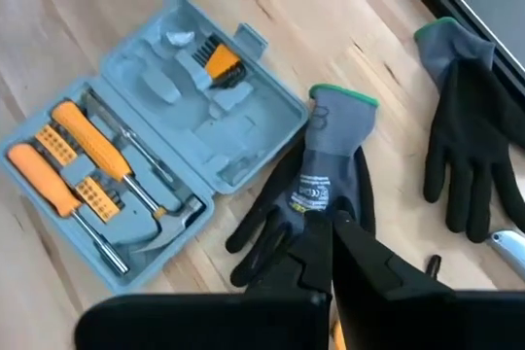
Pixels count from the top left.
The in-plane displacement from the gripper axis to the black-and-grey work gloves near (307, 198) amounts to 0.3 inches to the left and 2.8 inches down.
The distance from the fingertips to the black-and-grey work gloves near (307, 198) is 7.7 inches.
